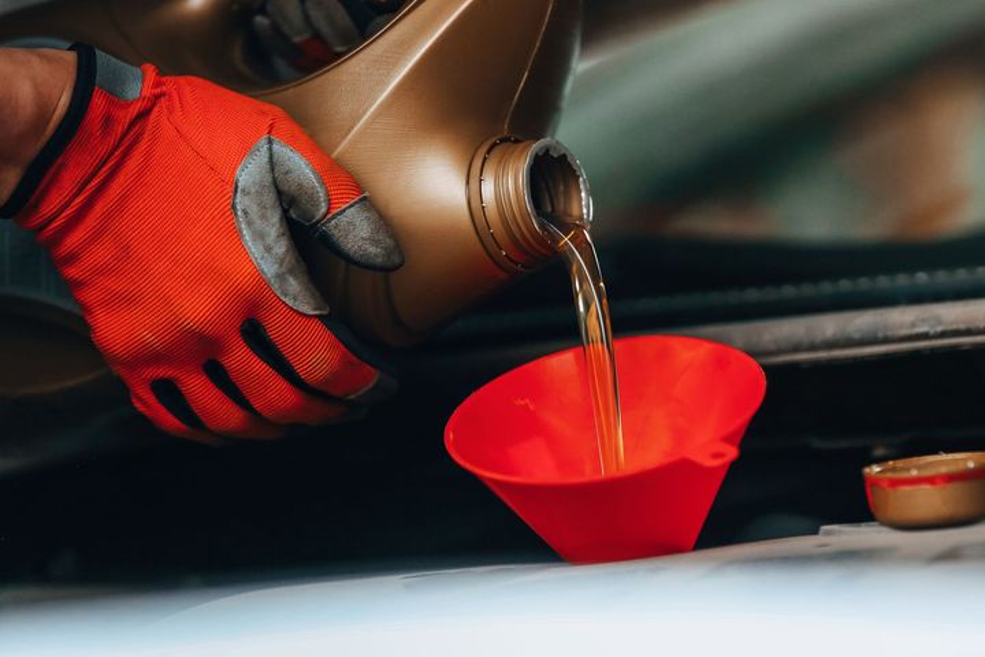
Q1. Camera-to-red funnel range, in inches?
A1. 26.7

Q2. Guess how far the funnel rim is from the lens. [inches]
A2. 21.8

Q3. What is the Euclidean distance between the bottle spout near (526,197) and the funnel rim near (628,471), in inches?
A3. 5.2

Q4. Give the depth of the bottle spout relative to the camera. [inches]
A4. 25.1

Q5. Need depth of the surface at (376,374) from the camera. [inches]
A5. 27.4

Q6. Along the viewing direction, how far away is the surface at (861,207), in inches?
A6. 28.8

